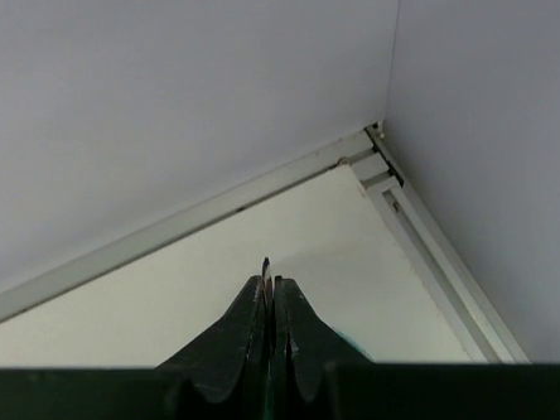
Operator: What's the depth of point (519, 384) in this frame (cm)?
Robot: About 3.3 centimetres.
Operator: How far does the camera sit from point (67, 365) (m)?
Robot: About 0.406 metres.
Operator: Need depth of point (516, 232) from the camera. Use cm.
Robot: About 34.9 centimetres.
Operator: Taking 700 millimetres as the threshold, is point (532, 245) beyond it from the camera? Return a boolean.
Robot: False
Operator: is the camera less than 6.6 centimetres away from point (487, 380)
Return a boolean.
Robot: True
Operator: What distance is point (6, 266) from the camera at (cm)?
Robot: About 42.3 centimetres.
